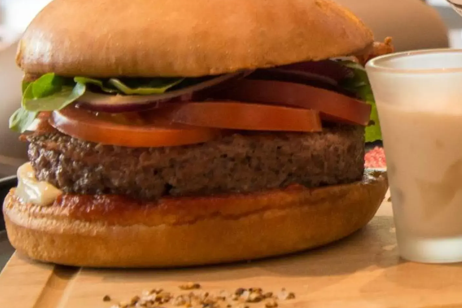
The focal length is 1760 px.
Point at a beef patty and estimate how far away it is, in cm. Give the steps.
Pixel: (198, 165)
Edge pixels: (35, 167), (362, 159)
Size in pixels = sqrt((362 - 35)^2 + (167 - 159)^2) = 327 px
True size: about 10.1 cm
Distance = focal length * true size / size in pixels = 1760 * 10.1 / 327 = 54.4 cm
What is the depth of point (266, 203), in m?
0.537
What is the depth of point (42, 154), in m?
0.556
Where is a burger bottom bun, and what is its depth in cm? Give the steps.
Pixel: (189, 224)
Edge pixels: (8, 236), (376, 209)
Size in pixels = sqrt((376 - 8)^2 + (236 - 209)^2) = 369 px
True size: about 11.2 cm
Distance = focal length * true size / size in pixels = 1760 * 11.2 / 369 = 53.4 cm
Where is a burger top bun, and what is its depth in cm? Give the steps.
Pixel: (186, 25)
Edge pixels: (25, 31), (361, 22)
Size in pixels = sqrt((361 - 25)^2 + (31 - 22)^2) = 336 px
True size: about 10.4 cm
Distance = focal length * true size / size in pixels = 1760 * 10.4 / 336 = 54.5 cm
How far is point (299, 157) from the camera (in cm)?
54.7
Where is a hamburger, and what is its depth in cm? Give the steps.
Pixel: (192, 123)
Edge pixels: (26, 140), (370, 99)
Size in pixels = sqrt((370 - 26)^2 + (140 - 99)^2) = 346 px
True size: about 10.7 cm
Distance = focal length * true size / size in pixels = 1760 * 10.7 / 346 = 54.4 cm
